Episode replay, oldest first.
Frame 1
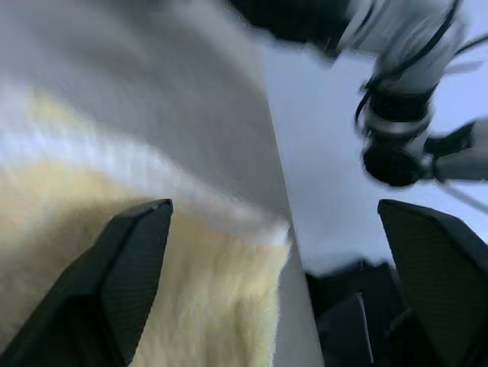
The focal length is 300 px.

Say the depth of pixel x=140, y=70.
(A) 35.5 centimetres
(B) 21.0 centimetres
B
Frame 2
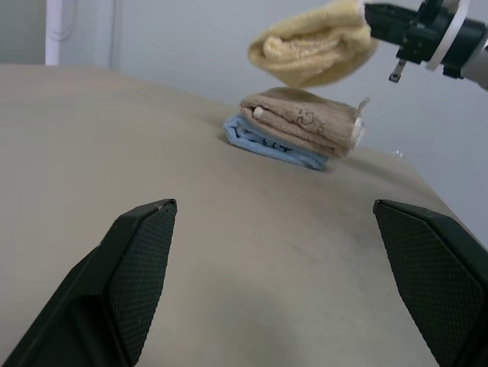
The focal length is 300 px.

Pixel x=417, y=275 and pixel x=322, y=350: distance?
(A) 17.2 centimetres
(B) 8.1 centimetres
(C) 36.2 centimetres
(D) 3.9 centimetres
B
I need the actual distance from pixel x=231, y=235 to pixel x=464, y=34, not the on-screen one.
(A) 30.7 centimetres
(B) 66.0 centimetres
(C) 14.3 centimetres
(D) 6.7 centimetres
A
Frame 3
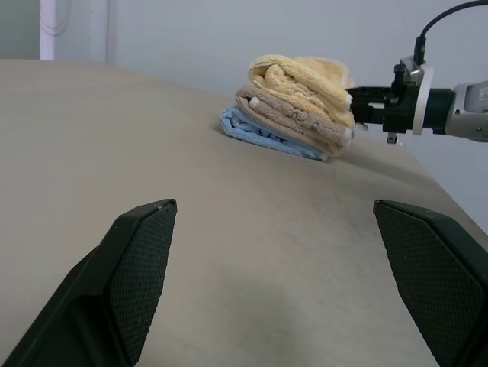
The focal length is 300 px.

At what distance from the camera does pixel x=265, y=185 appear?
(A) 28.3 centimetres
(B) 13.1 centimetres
A
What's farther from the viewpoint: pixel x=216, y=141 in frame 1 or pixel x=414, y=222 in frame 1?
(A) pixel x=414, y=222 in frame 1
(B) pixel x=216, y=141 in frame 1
B
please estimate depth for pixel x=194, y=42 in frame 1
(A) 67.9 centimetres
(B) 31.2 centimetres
B
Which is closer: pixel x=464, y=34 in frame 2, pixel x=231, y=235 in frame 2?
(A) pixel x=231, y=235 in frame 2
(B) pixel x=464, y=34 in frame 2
A
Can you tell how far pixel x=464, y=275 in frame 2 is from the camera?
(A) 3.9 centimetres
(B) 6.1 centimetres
B
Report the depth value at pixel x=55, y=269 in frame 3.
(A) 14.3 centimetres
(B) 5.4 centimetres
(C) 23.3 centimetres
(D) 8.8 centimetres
A
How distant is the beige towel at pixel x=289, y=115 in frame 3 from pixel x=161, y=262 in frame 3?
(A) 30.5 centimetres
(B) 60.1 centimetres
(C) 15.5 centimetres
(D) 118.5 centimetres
A
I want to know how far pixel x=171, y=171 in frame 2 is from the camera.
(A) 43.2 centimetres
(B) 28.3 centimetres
B
